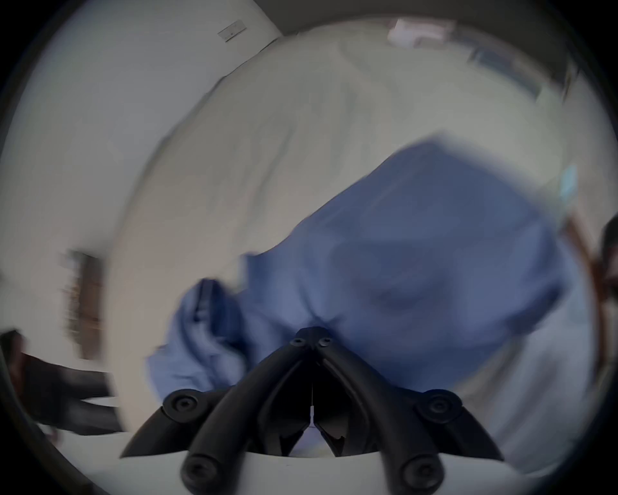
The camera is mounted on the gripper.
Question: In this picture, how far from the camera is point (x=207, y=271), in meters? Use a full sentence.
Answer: Point (x=207, y=271) is at a depth of 0.180 m.

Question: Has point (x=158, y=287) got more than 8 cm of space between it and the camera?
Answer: Yes.

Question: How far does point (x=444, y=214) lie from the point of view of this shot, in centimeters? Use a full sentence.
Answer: The distance between the lens and point (x=444, y=214) is 14.1 cm.

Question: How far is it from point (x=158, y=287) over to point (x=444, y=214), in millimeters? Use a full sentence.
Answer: The distance from point (x=158, y=287) to point (x=444, y=214) is 349 mm.

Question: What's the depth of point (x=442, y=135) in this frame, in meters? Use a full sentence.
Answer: From the lens, point (x=442, y=135) is about 0.162 m away.

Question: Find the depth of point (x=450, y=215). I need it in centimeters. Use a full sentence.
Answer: The camera sees point (x=450, y=215) at a depth of 13.9 cm.

